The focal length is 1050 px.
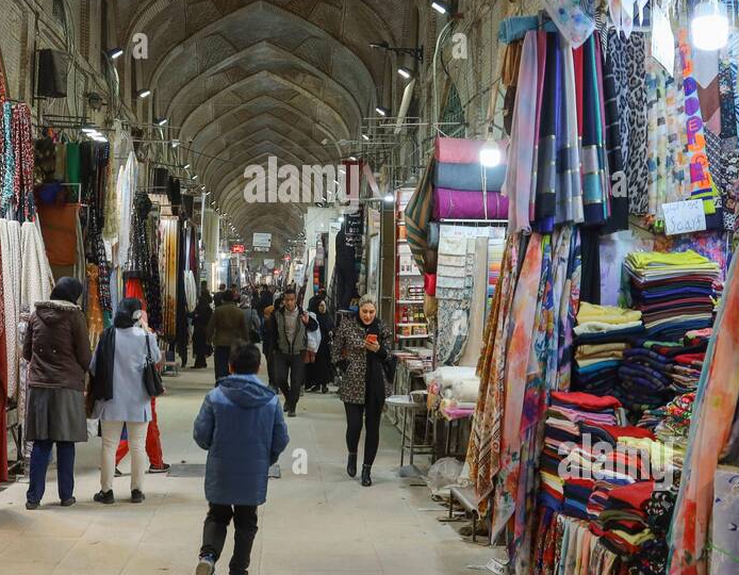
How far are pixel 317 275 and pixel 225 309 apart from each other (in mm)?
8366

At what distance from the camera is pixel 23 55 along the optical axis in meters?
12.2

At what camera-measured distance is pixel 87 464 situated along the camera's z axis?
879cm

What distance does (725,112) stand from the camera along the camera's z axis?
4.51 metres

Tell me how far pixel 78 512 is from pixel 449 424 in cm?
302

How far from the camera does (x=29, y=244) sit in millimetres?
7243

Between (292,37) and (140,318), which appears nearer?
(140,318)

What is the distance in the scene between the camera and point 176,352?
19001 mm

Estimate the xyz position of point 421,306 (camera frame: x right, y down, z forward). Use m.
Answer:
(0.57, 0.20, 11.82)

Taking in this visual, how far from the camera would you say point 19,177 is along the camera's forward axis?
7.05 meters

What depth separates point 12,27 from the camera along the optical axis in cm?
1155

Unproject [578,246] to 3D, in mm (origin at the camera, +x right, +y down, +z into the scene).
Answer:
(849, -170, 4331)

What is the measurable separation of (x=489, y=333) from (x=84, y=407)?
327 cm

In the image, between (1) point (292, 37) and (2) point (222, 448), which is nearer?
(2) point (222, 448)

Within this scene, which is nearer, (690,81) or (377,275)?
(690,81)

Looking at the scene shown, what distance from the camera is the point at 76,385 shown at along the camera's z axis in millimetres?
6885

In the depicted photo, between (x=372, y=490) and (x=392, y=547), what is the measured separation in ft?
5.97

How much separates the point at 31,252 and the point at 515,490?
4325mm

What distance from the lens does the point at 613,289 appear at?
4.40 m

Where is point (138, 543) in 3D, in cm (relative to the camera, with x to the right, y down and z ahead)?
(-132, 146, 597)

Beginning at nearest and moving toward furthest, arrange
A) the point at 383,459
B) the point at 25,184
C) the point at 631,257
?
the point at 631,257, the point at 25,184, the point at 383,459

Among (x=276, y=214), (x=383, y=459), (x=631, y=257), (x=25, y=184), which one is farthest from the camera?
(x=276, y=214)

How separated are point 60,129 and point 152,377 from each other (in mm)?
5987
